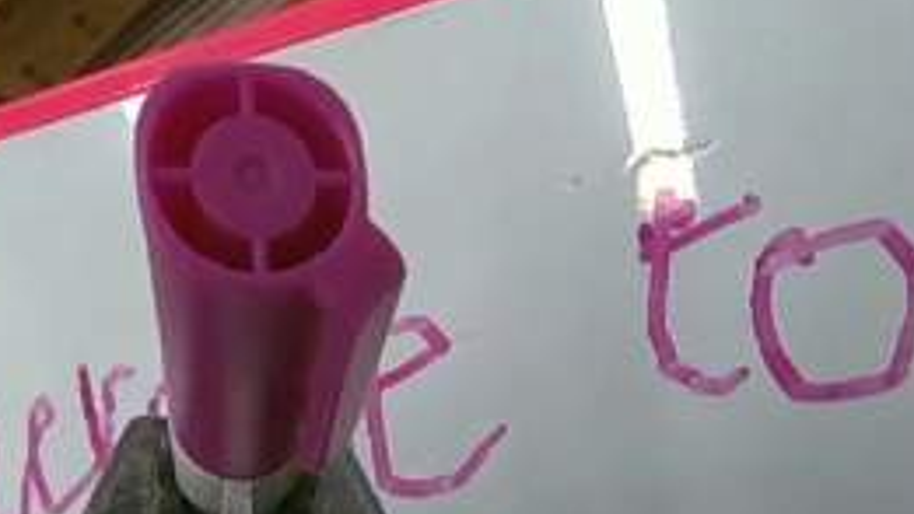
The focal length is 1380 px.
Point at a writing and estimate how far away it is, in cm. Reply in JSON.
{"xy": [674, 232], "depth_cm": 18.0}
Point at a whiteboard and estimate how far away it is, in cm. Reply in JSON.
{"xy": [898, 354], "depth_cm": 16.6}
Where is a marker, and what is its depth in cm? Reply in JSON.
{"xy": [274, 270], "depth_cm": 7.4}
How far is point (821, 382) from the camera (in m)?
0.171
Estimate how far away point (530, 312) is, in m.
0.191
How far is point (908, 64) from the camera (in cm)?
16.3
